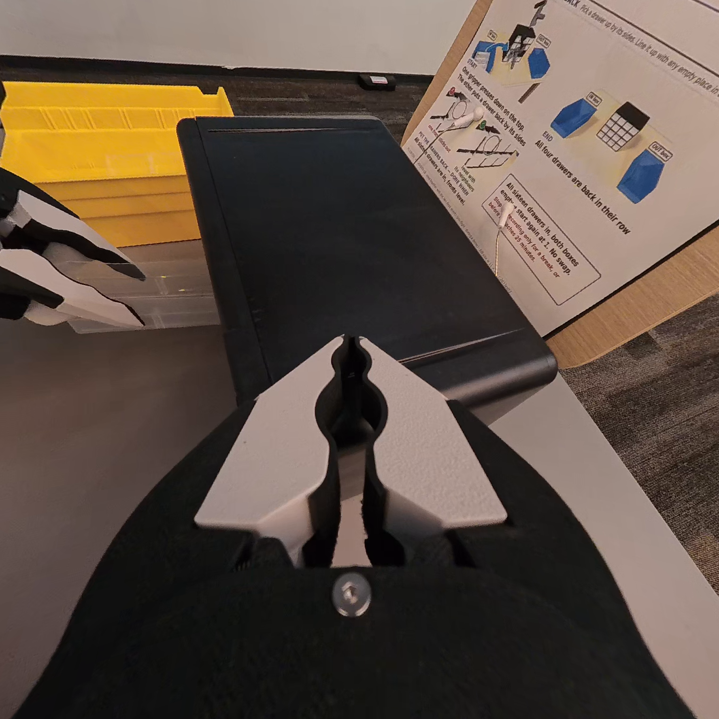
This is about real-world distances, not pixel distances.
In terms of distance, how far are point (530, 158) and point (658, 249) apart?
12.7 centimetres

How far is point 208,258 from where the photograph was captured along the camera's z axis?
177 mm

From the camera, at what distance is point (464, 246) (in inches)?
8.35

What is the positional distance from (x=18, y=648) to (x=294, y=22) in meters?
3.181

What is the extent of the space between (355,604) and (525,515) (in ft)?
0.122

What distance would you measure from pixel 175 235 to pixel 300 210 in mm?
338

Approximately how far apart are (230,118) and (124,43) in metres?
2.834

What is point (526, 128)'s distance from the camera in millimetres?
282

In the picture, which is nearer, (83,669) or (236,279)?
(83,669)

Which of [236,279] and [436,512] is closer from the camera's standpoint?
[436,512]

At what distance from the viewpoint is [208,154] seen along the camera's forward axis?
21.8 centimetres

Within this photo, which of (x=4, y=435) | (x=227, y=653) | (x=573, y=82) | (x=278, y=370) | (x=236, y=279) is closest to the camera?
(x=227, y=653)

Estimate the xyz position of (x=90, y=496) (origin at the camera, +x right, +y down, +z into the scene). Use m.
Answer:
(-0.241, 0.122, 0.287)

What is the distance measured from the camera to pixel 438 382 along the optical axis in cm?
15.5

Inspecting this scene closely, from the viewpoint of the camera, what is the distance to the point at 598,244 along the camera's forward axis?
24.1cm

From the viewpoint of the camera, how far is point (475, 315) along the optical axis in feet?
0.597

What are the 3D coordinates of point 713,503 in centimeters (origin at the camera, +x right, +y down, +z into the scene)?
(128.2, 52.2, 118.0)

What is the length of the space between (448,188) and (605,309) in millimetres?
194

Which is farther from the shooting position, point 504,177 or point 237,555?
point 504,177

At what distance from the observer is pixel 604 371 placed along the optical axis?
1.441 m

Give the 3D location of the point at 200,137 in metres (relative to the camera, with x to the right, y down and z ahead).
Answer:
(-0.109, -0.152, 0.227)

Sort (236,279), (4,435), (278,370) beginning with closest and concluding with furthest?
(278,370) < (236,279) < (4,435)

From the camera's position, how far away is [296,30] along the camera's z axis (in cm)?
227.2
